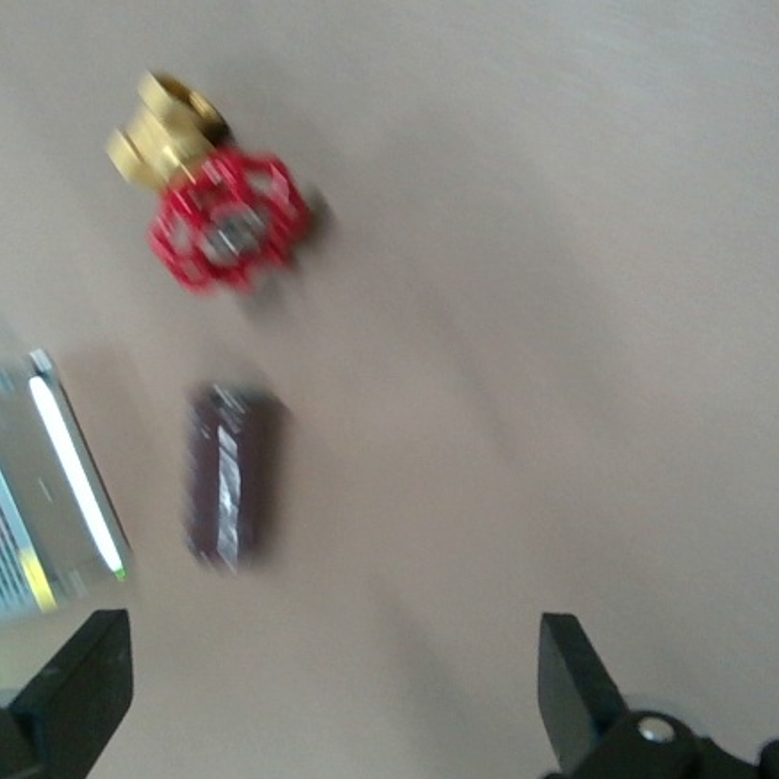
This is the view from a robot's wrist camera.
The straight-line distance between the gripper tips and the electrolytic capacitor at (230, 476) is 10.1 centimeters.
